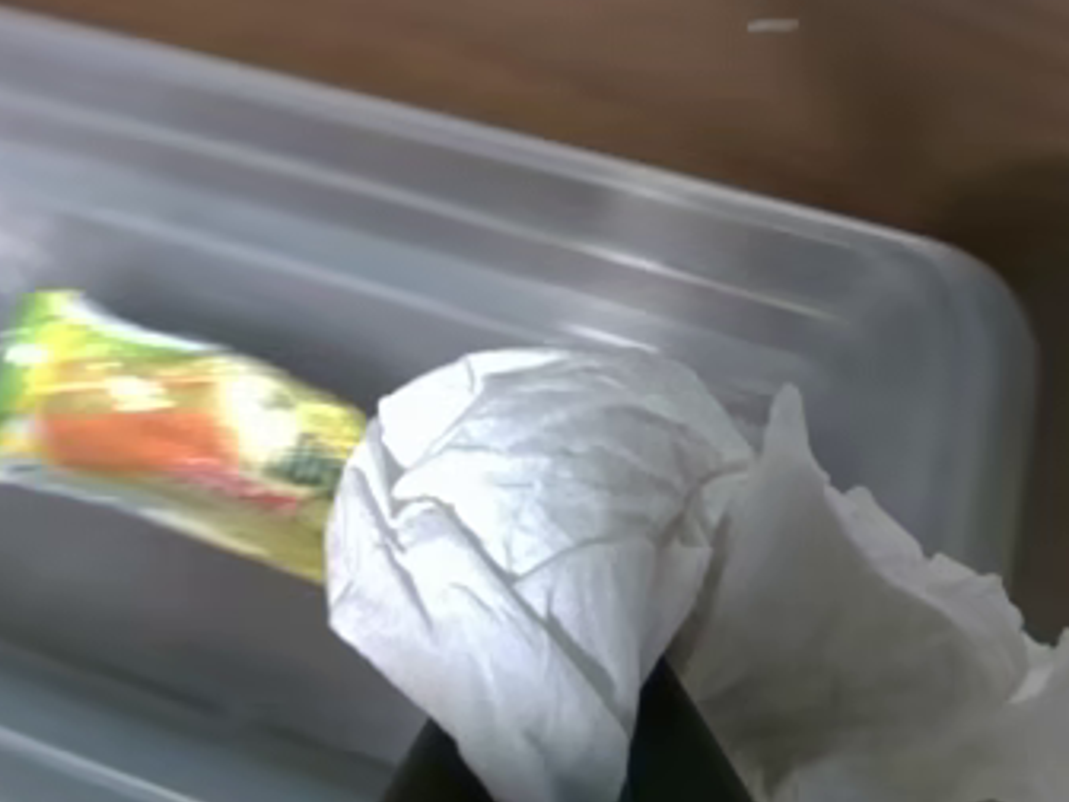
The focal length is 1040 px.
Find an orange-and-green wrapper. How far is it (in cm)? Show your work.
Pixel: (138, 418)
Edges: (140, 514), (190, 340)
Apparent size = √((190 - 140)² + (514 - 340)²) = 181 px
Actual size ≈ 4.4 cm
Depth = focal length · actual size / apparent size = 1040 · 4.4 / 181 = 25.3 cm
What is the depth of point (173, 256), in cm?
29.3
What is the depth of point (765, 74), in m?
0.30
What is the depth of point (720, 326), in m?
0.27
